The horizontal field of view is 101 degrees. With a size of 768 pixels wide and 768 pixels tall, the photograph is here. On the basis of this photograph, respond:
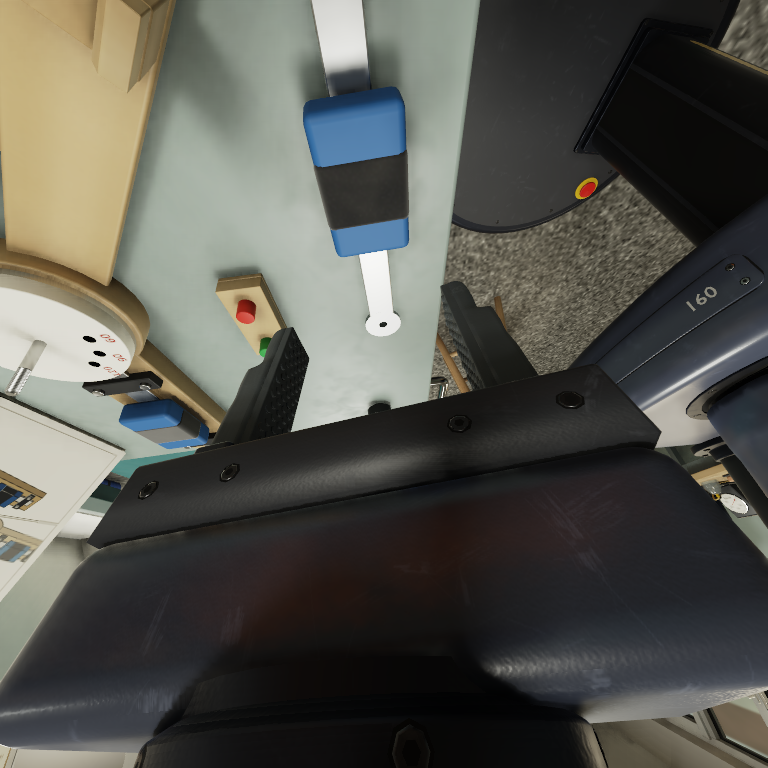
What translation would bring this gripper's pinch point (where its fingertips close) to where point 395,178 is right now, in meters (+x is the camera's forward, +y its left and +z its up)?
(0.001, -0.012, 0.071)

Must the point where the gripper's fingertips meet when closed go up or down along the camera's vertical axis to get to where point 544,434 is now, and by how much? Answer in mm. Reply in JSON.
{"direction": "down", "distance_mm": 38}

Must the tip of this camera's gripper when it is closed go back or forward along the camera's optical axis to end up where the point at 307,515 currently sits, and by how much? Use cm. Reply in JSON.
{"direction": "back", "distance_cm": 9.8}

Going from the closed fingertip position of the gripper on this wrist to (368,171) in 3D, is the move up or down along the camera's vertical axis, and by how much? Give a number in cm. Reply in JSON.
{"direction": "up", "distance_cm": 7.2}

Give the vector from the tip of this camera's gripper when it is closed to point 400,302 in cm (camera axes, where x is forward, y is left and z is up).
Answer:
(10.3, -2.0, 3.7)

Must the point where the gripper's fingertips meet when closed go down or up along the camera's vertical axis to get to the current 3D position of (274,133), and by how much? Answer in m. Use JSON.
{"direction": "up", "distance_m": 0.092}

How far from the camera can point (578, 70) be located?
55.6cm

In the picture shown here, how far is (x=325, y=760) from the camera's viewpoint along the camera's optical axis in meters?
0.027

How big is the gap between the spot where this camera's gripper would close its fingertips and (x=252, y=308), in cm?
10.7

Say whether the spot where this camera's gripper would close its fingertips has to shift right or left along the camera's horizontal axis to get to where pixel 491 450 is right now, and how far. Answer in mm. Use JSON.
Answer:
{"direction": "right", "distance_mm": 26}

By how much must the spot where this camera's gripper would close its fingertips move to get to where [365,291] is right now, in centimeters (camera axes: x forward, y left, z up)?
(8.4, 0.7, 4.1)

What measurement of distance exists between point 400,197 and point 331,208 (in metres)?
0.036

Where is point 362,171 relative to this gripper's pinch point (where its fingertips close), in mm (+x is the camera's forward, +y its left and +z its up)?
(-4, 3, 71)

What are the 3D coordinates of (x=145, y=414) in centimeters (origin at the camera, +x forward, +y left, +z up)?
(27.7, 20.9, -2.7)

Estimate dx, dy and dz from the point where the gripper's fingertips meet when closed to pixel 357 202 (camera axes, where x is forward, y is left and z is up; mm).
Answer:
(8, 7, 64)

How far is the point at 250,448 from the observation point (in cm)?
7.3

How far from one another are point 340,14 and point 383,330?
183 millimetres

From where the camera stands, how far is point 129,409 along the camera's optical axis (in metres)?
0.281

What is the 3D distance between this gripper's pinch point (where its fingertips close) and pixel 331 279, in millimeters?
94

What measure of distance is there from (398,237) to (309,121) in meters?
0.068
